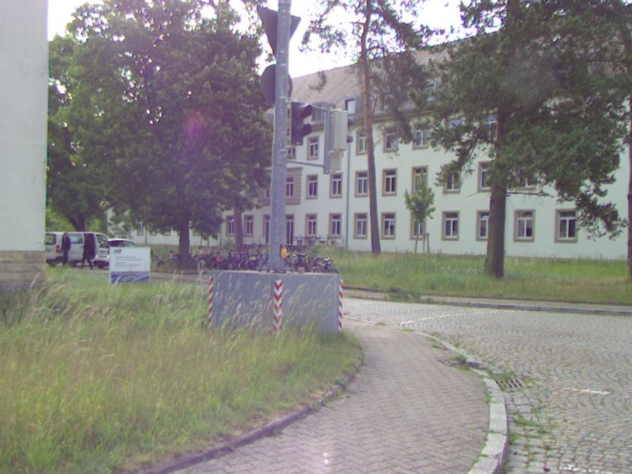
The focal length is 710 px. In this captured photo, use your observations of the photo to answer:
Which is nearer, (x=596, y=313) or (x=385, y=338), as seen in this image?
(x=385, y=338)

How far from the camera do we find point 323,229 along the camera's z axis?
65019 millimetres

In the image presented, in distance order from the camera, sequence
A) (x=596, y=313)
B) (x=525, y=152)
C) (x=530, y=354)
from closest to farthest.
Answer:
1. (x=530, y=354)
2. (x=596, y=313)
3. (x=525, y=152)

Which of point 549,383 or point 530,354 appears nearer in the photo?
point 549,383

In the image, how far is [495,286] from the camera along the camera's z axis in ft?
76.3

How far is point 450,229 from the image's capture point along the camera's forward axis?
57392mm

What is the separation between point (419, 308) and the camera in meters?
17.6

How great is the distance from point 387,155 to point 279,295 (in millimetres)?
51700

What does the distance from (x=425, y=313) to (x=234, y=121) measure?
1623 centimetres

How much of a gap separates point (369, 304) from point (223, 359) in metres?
11.9

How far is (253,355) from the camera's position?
7051mm

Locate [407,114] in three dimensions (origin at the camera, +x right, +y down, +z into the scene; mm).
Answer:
(5794, -7579, 47050)

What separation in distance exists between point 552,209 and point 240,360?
46.7 metres

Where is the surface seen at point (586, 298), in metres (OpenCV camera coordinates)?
(7.40, 1.64, 20.71)

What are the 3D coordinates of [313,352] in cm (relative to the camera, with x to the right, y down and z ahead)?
(-4, 126, 801)

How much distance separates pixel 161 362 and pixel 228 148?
87.5 ft

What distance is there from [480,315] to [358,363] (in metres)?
8.23

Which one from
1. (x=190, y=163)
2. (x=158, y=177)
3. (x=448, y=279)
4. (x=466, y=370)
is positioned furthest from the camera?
(x=190, y=163)

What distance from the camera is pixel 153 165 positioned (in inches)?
1123

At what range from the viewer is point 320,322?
32.7 feet

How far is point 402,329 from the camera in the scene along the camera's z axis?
13.1 metres

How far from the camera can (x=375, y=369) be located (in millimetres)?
8611

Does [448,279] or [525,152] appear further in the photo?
[448,279]
